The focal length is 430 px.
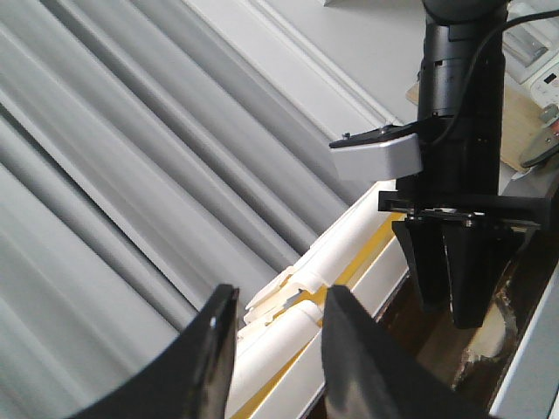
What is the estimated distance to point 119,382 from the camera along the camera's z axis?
29.27 inches

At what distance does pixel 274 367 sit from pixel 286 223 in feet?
2.146

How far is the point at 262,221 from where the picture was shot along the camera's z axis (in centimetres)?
95.3

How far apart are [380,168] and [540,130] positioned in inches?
42.49

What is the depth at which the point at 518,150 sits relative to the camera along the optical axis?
1.152 m

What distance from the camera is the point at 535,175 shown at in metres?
1.025

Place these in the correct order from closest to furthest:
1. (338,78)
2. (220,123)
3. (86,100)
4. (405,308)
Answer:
(405,308)
(86,100)
(220,123)
(338,78)

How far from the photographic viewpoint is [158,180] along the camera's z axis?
0.886 metres

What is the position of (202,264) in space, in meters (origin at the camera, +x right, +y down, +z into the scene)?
(-0.160, 0.150, 0.885)

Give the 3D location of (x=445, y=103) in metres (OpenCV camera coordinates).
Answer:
(0.106, -0.057, 0.279)

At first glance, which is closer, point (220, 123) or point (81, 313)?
point (81, 313)

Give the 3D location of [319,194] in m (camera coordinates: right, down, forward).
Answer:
(0.095, 0.005, 1.038)

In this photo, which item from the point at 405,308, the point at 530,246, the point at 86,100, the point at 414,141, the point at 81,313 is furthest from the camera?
the point at 86,100

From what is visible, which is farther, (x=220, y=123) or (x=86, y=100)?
(x=220, y=123)

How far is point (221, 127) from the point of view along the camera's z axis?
1043 millimetres

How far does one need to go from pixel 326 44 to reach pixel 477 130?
3.324 ft

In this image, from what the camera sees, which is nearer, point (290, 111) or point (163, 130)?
point (163, 130)

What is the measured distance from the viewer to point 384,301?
1.220ft

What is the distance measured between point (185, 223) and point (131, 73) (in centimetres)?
39.7

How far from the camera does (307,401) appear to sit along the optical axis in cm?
32.0

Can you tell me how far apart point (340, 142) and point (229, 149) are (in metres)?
0.794

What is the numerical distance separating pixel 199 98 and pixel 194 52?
14.0cm

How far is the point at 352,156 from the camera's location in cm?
25.9
